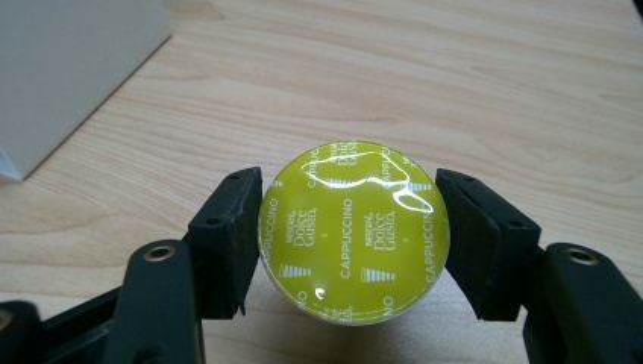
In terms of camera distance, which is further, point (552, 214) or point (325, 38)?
point (325, 38)

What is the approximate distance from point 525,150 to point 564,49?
0.111m

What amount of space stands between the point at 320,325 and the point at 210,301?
5.8 centimetres

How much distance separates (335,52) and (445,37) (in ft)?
0.264

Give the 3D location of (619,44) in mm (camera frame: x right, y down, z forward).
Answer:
(213, -98, 233)

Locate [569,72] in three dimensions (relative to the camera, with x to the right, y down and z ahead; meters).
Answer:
(0.163, -0.073, 0.213)

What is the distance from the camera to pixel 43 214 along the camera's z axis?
144 millimetres

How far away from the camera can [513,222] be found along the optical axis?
7.3 cm

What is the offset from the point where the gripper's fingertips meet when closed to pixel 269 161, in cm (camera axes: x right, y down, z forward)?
(-3.4, -1.9, 5.1)

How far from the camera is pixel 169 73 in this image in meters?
0.199

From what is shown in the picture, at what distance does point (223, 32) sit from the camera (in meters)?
0.224

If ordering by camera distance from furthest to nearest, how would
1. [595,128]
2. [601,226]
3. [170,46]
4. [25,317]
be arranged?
[170,46]
[595,128]
[601,226]
[25,317]

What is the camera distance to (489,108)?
191 mm

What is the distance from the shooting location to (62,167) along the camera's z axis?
0.517 feet

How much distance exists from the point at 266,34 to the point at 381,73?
0.085m

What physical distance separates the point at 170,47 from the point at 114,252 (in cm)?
14.0

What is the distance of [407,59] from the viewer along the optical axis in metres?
0.214

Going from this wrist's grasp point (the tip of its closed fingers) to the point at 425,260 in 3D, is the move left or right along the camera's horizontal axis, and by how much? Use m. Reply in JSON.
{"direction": "right", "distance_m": 0.018}

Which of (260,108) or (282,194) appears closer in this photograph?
(282,194)

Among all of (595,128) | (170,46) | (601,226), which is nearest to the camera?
(601,226)

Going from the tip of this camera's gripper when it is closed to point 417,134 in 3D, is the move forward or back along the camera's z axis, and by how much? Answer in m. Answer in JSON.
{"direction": "forward", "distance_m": 0.066}

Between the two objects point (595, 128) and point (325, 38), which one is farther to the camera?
point (325, 38)

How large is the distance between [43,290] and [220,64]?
0.147m

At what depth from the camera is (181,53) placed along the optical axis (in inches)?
8.26

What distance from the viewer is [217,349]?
0.117 meters

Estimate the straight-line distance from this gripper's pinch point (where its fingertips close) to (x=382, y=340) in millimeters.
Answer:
52

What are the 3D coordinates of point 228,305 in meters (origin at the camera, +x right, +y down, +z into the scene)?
(-0.021, 0.029, 0.077)
